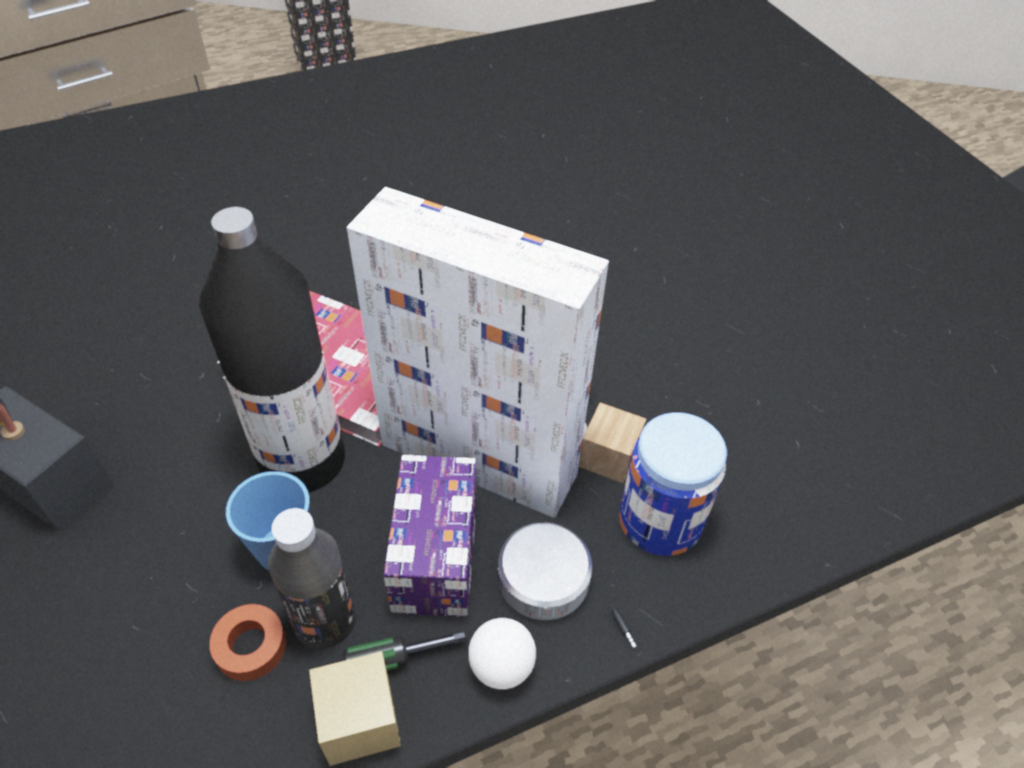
What's the distance to the cube at (610, 442) from the camera position?
A: 1337 mm
B: 512 mm
C: 827 mm
Answer: C
Camera distance of the can at (544, 571)?
A: 1338 mm
B: 752 mm
Answer: B
depth of the surface at (560, 469)
A: 384 mm
B: 763 mm
C: 542 mm
Answer: B
Is it the case that the surface at (626, 524) is closer to the camera than the box at (478, 343)?
A: No
B: Yes
Answer: A
From where this photo was taken, how far away is the surface at (169, 750)?
A: 1706 mm
B: 680 mm
C: 1077 mm
D: 429 mm
Answer: B
